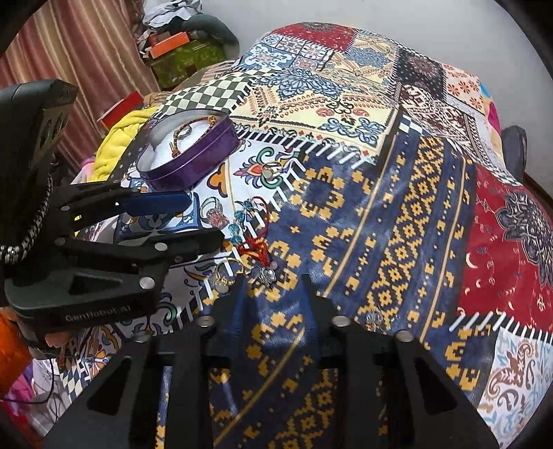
* **distance from camera to the spot at pixel (x=411, y=255):** 4.9 in
* **shallower of the spot at pixel (x=143, y=303) and the spot at pixel (x=118, y=170):** The spot at pixel (x=143, y=303)
* **depth at the spot at pixel (x=365, y=259):** 5.1 in
